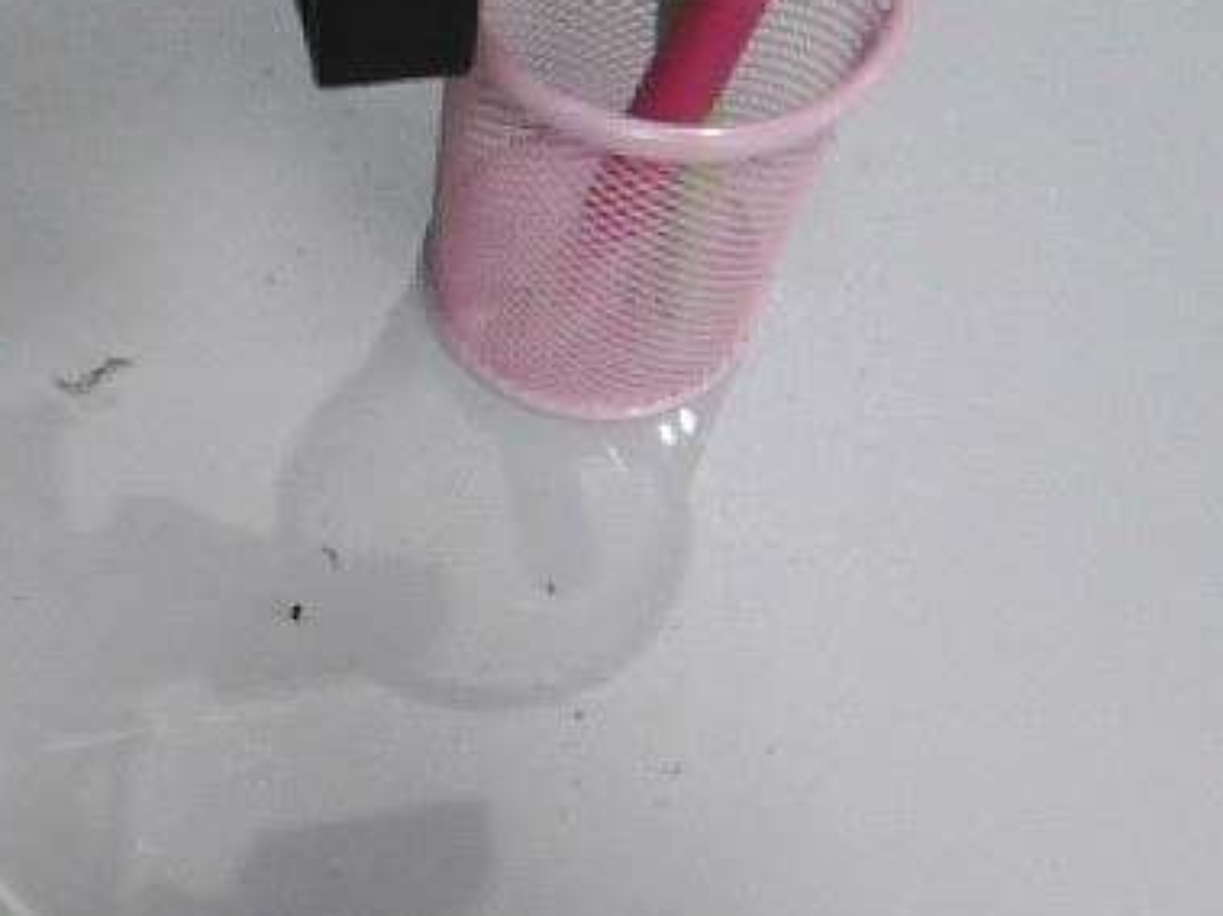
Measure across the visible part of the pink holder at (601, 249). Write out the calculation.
True size ≈ 7.3 cm
Edges: (443, 139), (811, 182)
Size in pixels = √((811 − 443)² + (182 − 139)²) = 371 px
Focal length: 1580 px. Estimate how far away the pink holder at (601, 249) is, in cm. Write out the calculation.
Depth = focal length × true size ÷ size in pixels = 1580 × 7.3 ÷ 371 = 31.1 cm
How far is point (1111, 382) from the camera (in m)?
0.382
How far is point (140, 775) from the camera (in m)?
0.332
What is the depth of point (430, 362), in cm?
37.4
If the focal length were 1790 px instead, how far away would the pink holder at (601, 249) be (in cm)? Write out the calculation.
Depth = focal length × true size ÷ size in pixels = 1790 × 7.3 ÷ 371 = 35.2 cm
